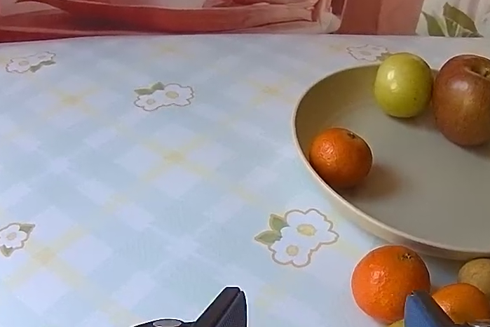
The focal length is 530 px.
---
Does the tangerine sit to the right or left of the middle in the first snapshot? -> right
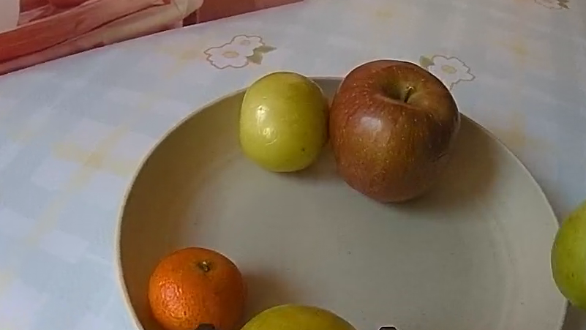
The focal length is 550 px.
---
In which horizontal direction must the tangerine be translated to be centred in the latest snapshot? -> right
